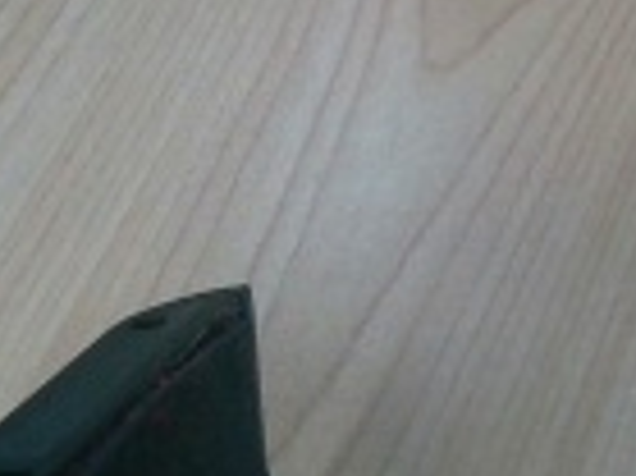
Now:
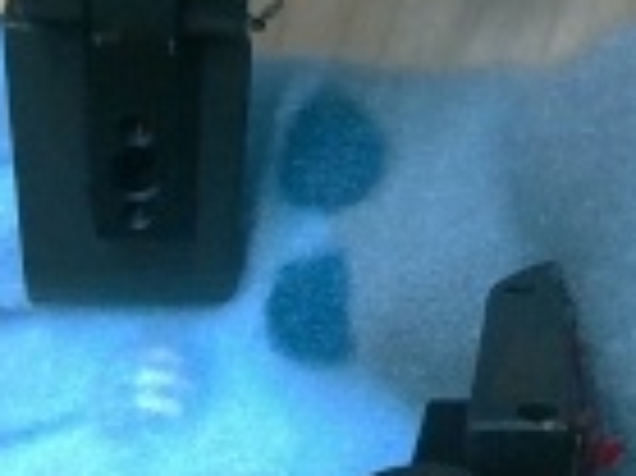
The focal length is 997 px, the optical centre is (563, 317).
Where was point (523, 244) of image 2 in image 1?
out of view
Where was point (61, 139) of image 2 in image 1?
moved
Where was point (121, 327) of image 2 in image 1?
out of view
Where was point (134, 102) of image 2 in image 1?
moved
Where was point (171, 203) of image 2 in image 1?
moved
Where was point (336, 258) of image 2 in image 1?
out of view
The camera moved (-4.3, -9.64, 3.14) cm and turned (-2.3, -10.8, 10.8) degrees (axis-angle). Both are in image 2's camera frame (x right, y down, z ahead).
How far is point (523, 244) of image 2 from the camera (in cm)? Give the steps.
In image 1: out of view, so can't triangulate
Estimated depth: about 9.9 cm
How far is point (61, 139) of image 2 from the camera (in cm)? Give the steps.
In image 1: it moved, so can't triangulate
Estimated depth: about 10.3 cm
